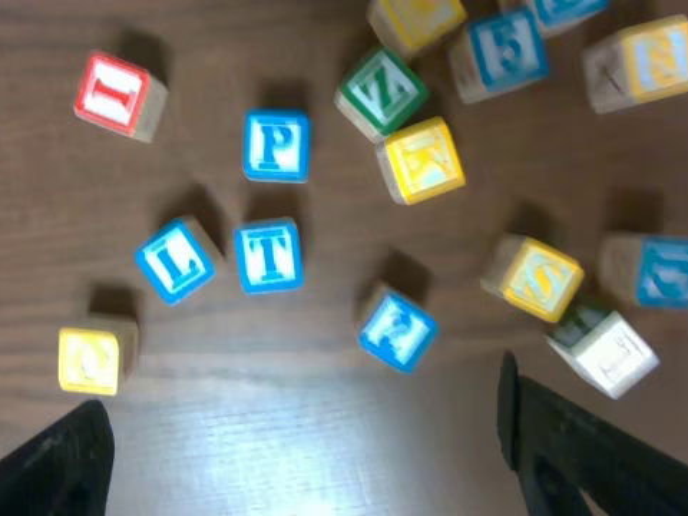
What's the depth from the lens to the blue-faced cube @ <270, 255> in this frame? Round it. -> 0.22 m
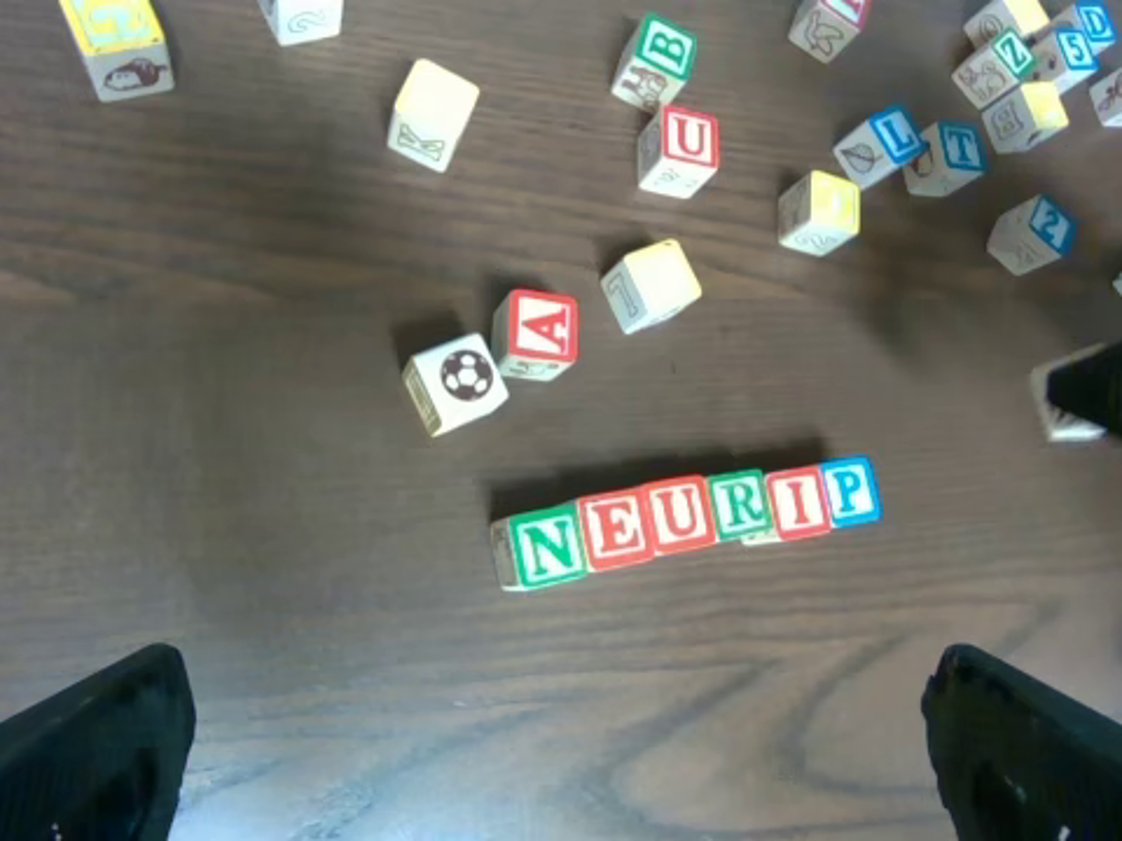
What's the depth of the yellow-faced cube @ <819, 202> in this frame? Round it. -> 0.38 m
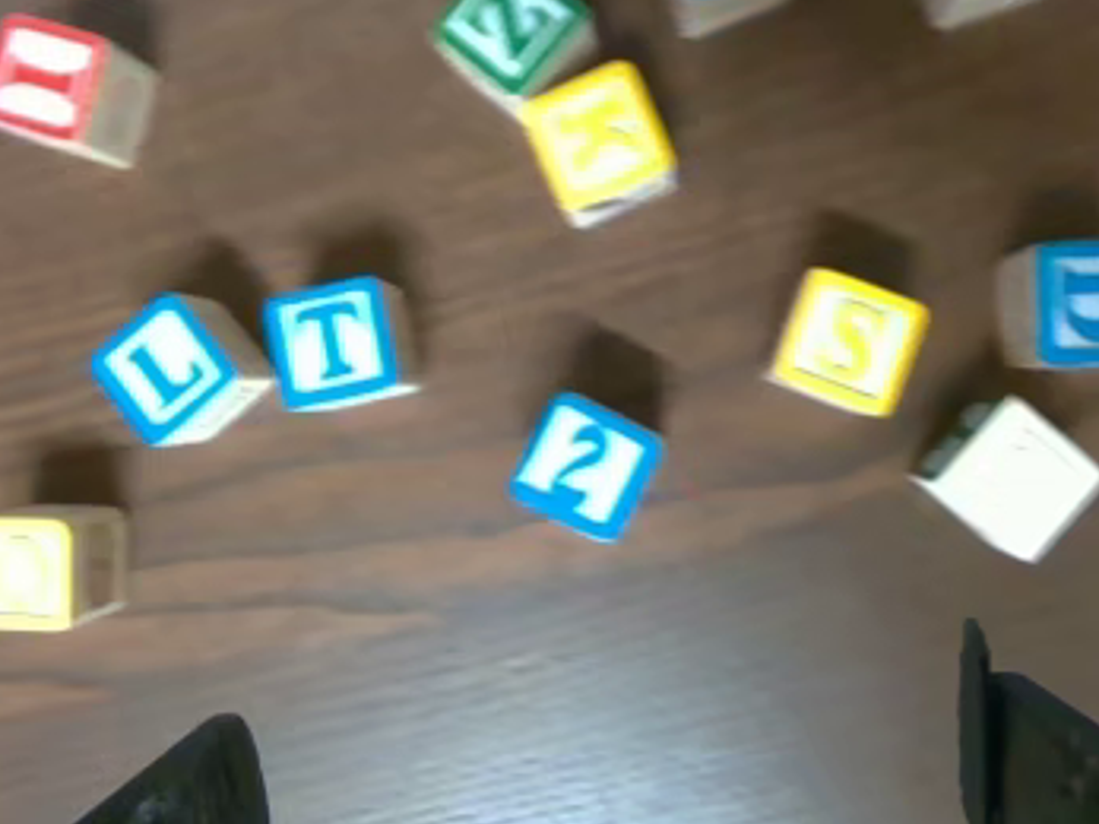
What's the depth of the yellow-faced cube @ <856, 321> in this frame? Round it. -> 0.26 m
